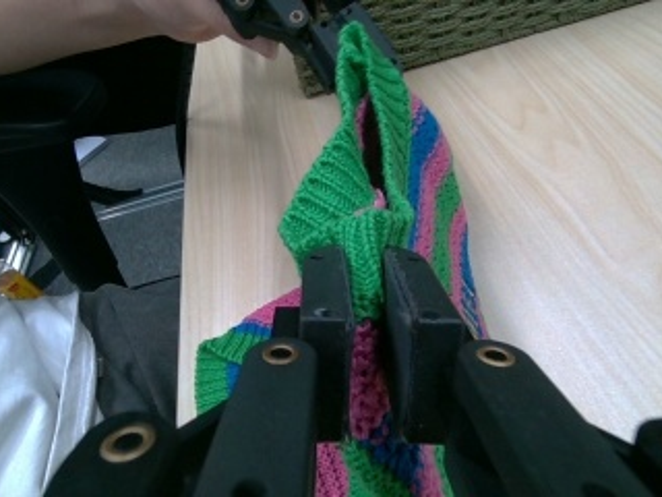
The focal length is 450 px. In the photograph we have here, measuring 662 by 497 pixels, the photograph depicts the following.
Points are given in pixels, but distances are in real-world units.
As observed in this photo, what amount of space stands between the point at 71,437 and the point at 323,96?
307 millimetres

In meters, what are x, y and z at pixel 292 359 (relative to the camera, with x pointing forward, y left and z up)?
(0.067, 0.006, -0.017)

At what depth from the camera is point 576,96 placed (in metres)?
0.31

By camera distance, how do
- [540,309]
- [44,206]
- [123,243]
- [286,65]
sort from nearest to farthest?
[540,309], [286,65], [44,206], [123,243]

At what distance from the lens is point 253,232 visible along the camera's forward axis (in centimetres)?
29.1

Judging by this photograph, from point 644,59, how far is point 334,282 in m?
0.35

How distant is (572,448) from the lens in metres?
0.05

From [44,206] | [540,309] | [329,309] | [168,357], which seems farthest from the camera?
[44,206]

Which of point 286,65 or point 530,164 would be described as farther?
point 286,65

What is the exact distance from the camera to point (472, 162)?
0.29 metres

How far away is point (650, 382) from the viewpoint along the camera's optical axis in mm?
189

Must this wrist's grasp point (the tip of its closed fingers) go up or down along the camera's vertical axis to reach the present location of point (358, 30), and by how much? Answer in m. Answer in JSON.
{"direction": "up", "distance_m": 0.089}

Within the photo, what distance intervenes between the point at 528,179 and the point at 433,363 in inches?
9.08

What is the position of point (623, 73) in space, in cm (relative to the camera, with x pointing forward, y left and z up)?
(31.4, -20.1, 12.0)

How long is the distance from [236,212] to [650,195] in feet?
0.80

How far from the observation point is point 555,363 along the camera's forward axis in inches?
7.94

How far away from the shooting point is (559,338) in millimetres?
208

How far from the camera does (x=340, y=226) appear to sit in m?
0.12

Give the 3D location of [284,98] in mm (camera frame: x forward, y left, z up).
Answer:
(385, 40, 129)

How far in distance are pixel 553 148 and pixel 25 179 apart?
1.498 feet

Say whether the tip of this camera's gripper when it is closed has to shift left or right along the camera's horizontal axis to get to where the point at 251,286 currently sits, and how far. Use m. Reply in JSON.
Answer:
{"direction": "left", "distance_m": 0.052}

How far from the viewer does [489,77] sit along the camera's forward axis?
0.34 meters

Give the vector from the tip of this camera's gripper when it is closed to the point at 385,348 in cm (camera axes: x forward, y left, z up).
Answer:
(-1.9, -0.6, -1.4)

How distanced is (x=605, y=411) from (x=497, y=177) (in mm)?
144

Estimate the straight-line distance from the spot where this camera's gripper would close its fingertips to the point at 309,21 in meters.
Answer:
0.12

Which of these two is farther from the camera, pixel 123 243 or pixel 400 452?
pixel 123 243
